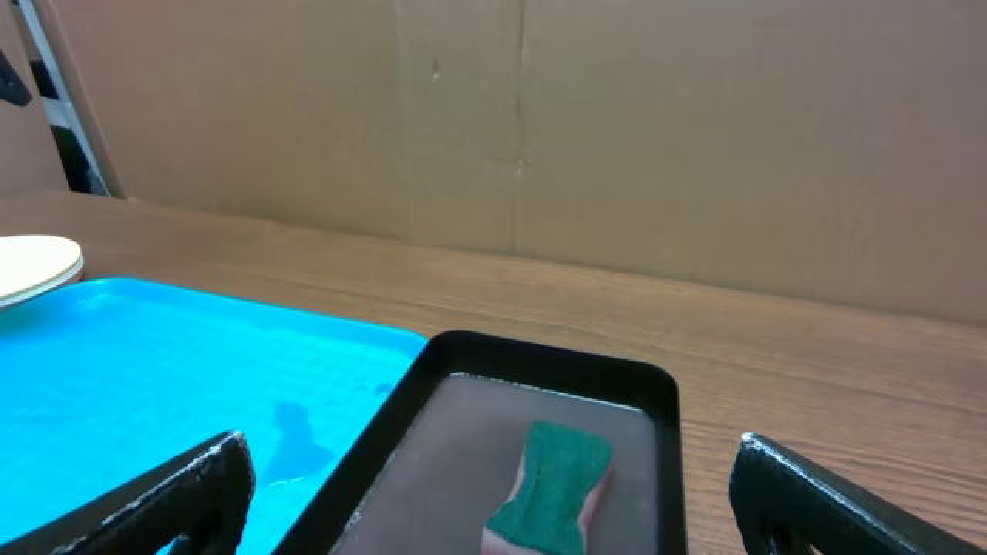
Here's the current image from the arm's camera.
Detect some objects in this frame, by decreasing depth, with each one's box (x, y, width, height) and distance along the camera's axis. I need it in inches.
- white plate: [0, 236, 83, 72], 21.6 in
- blue tray: [0, 278, 426, 277], 15.7 in
- black tray: [276, 331, 410, 224], 14.5 in
- green sponge: [486, 421, 126, 134], 10.5 in

